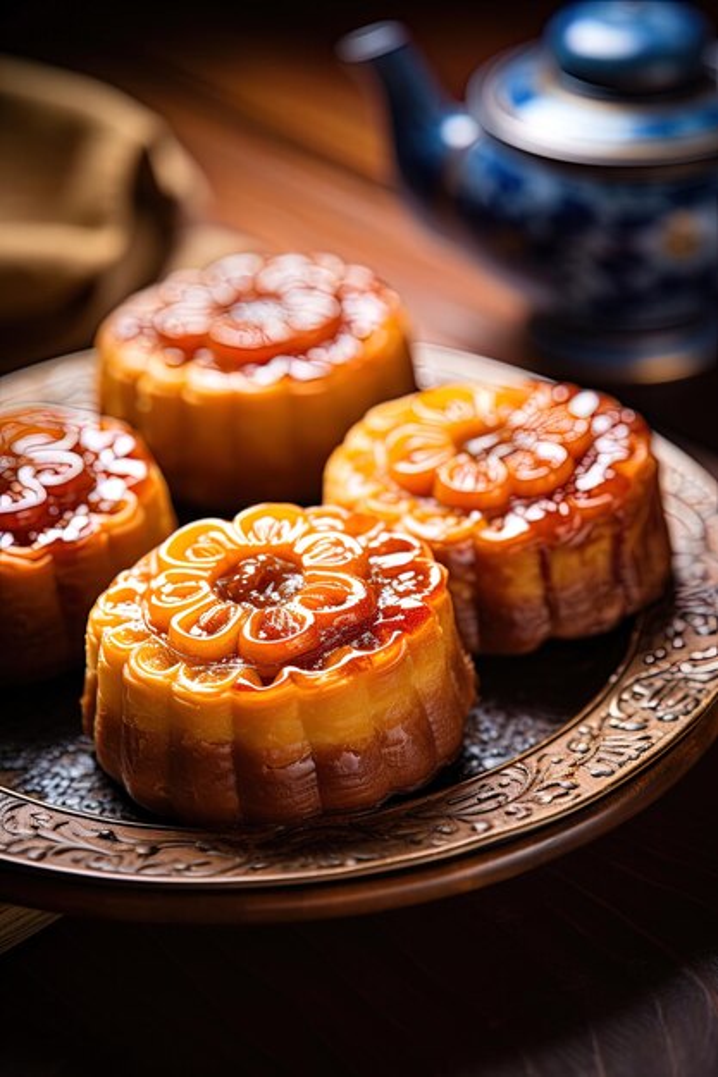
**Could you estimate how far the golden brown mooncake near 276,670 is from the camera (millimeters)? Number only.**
433

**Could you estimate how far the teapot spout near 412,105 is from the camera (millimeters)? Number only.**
606

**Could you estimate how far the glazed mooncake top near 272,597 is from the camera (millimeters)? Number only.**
448

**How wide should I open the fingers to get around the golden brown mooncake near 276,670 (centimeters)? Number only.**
6.9

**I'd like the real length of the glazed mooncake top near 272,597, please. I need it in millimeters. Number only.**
66

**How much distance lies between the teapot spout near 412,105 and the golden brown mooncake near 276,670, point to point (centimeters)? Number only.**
22.0

